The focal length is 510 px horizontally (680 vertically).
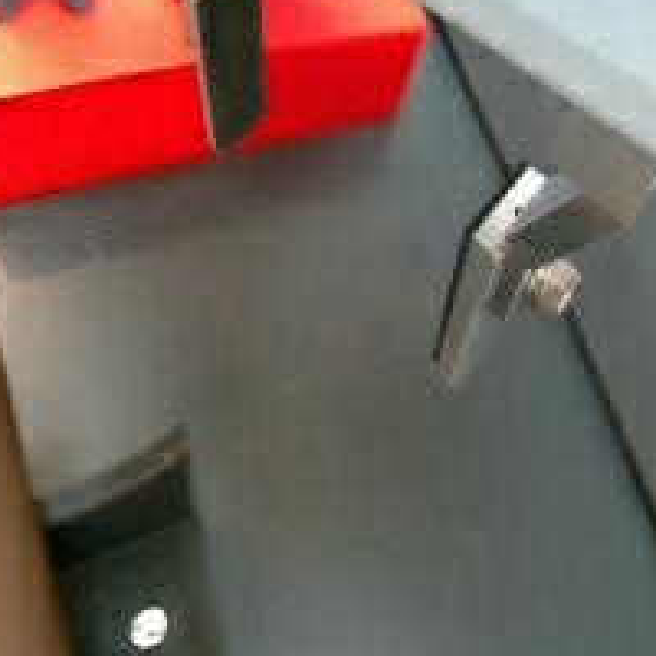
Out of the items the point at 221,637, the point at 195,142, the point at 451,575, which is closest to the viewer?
the point at 221,637

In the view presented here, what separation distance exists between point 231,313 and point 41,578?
127mm

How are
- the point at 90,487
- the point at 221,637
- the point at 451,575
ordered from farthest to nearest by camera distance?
the point at 451,575 > the point at 221,637 > the point at 90,487

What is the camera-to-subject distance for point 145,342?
22.7 centimetres

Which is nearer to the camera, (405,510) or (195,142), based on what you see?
(405,510)

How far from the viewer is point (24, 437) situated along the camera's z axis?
20.2cm

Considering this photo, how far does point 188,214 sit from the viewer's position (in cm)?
25.4

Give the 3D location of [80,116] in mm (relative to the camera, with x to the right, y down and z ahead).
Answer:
(-108, -69, 218)

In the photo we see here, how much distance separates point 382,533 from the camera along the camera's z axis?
0.222 metres

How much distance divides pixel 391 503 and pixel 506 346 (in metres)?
0.092

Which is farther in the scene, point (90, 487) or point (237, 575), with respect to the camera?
point (237, 575)

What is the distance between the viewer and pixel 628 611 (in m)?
0.234

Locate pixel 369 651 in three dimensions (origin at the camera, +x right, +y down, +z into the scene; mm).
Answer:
(16, 97, 205)

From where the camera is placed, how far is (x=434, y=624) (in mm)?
214

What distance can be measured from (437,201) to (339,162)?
0.192 feet

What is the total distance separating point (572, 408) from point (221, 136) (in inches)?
8.10

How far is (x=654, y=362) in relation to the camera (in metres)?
0.254

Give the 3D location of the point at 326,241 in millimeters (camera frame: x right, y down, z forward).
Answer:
(-1, -34, 267)

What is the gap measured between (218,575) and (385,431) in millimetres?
88

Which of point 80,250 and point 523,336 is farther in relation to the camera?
point 523,336

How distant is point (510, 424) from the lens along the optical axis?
0.254 m

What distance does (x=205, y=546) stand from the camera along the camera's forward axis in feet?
0.670

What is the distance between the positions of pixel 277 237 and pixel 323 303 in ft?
0.116
